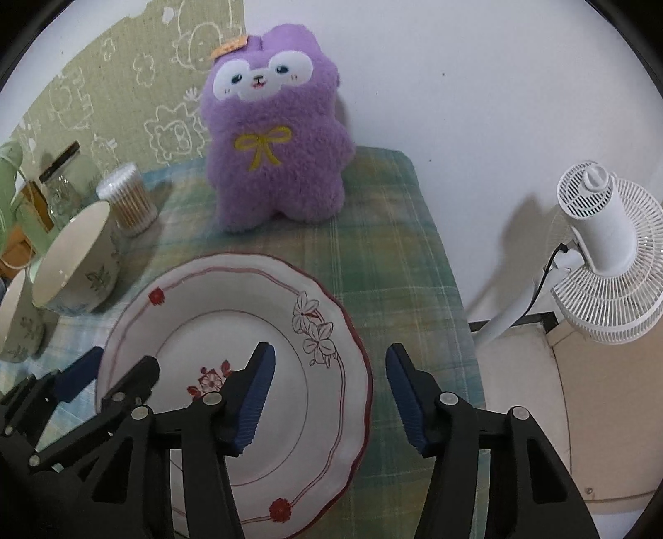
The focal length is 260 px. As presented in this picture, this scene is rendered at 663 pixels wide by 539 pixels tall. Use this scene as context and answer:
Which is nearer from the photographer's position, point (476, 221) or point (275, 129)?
point (275, 129)

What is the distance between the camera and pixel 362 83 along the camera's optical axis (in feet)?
0.76

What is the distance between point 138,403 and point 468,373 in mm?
191

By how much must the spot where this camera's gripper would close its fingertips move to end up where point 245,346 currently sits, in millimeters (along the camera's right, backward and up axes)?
(-53, -20, -2)

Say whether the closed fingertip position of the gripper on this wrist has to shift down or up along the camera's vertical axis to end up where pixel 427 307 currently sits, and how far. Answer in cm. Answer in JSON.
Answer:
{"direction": "up", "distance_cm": 2.0}

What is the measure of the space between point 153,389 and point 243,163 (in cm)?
17.7

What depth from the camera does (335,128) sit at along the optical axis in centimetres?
18.4

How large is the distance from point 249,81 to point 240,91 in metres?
0.01

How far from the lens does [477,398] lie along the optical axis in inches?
5.05

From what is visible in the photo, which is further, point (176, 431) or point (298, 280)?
point (298, 280)

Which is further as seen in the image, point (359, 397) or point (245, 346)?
point (245, 346)

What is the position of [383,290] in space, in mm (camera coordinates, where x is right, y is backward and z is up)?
(37, -176, -5)

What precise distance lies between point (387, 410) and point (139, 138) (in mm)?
441

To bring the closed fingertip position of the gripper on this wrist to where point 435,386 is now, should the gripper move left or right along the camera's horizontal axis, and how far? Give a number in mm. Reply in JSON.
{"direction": "right", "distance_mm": 38}

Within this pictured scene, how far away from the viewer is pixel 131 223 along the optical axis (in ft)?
0.73

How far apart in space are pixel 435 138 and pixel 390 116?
72 millimetres

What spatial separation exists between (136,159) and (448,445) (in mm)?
468

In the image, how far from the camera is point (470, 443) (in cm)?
5.5

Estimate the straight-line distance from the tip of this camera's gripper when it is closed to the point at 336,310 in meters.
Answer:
0.02

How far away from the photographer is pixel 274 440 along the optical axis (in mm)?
123

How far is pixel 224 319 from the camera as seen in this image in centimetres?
15.8

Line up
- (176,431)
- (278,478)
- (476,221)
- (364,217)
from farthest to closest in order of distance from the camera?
(476,221) → (364,217) → (278,478) → (176,431)

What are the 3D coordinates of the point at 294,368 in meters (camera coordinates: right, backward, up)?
(-0.020, -0.140, -0.048)

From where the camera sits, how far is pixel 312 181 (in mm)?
188

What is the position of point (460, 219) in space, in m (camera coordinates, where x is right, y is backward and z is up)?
(0.238, -0.411, 0.116)

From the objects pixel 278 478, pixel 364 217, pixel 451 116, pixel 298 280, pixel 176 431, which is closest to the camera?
pixel 176 431

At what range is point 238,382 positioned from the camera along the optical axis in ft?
0.28
